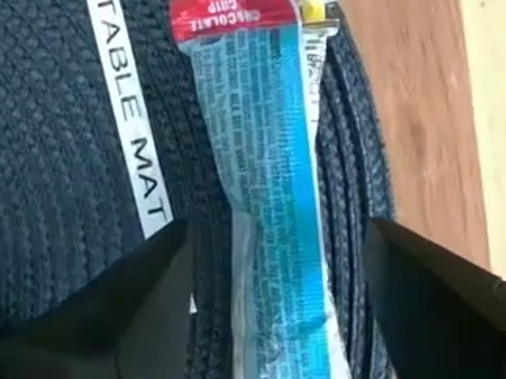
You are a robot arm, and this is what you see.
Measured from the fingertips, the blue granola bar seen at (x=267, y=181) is 1.5 centimetres away.
